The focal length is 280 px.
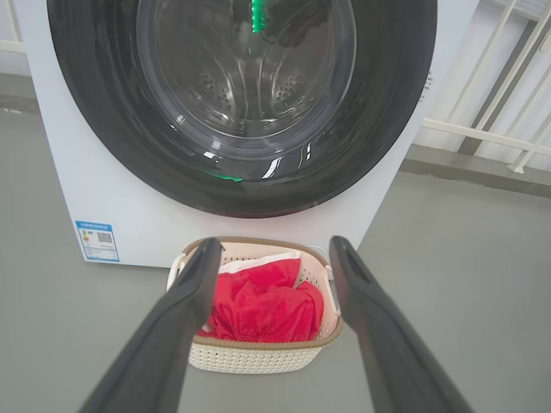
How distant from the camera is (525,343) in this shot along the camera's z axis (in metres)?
0.715

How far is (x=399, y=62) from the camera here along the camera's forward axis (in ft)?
1.335

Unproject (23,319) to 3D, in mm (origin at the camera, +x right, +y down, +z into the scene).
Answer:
(-446, 199, 464)

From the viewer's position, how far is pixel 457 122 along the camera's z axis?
1.510 m

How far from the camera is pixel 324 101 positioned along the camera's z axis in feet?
1.556

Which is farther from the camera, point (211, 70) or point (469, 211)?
point (469, 211)

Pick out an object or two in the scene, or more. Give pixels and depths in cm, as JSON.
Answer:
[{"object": "door", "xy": [394, 114], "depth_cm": 44.8}, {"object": "basket", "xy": [256, 358], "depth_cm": 44.5}]

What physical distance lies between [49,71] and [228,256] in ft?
1.381

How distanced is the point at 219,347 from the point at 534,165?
2.062m

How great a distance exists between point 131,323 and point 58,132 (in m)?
0.357

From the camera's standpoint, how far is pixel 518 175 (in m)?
1.538

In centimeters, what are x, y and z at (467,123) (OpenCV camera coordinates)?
(105.0, -45.7, 151.7)

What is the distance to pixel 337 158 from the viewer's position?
49.2cm

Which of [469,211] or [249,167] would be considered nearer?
[249,167]

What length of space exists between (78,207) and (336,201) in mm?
495

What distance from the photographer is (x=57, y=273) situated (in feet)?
1.808

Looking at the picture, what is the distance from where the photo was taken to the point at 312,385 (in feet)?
1.641
